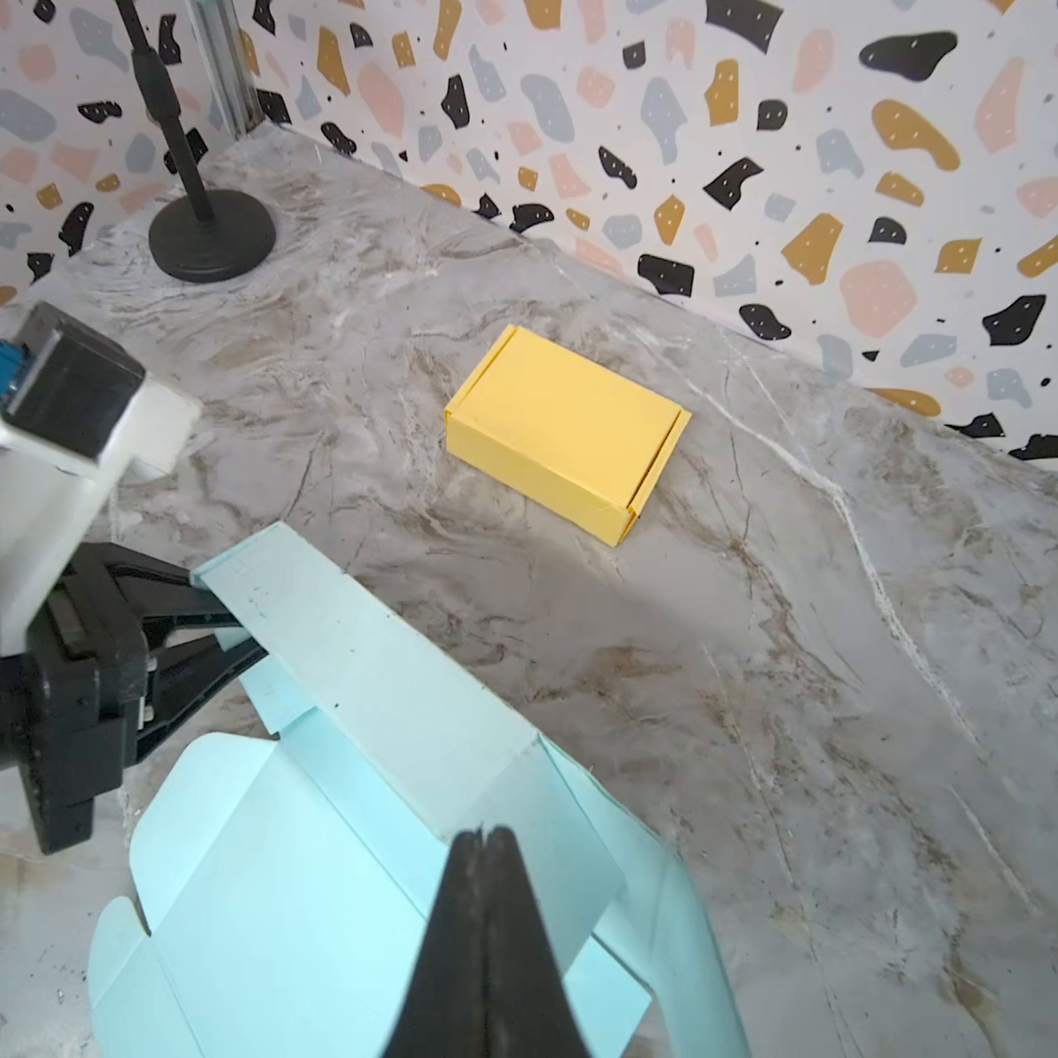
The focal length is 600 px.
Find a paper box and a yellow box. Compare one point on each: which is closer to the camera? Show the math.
Paper box: pixel (289, 846), depth ≈ 27.4 cm
Yellow box: pixel (554, 424), depth ≈ 42.8 cm
Compare the depths: 27.4 < 42.8
Closer: paper box
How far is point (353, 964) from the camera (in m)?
0.247
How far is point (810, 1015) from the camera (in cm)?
30.6
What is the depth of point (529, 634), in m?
0.399
